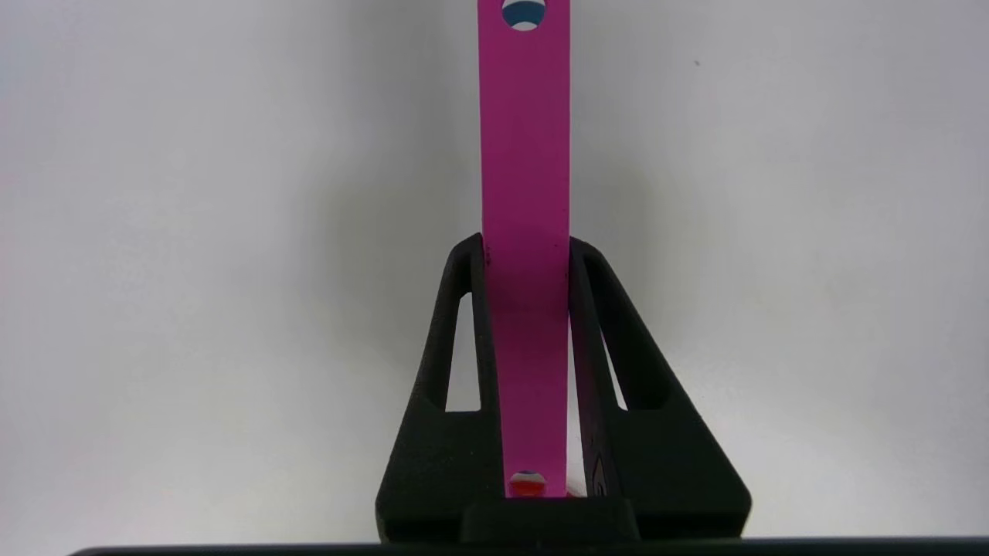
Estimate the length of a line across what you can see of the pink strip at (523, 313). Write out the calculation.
True size ≈ 10.5 cm
Edge pixels: (523, 32), (523, 469)
Apparent size = 469 - 32 = 437 px
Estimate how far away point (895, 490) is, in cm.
17.0
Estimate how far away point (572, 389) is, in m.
0.156
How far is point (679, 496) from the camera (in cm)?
6.6
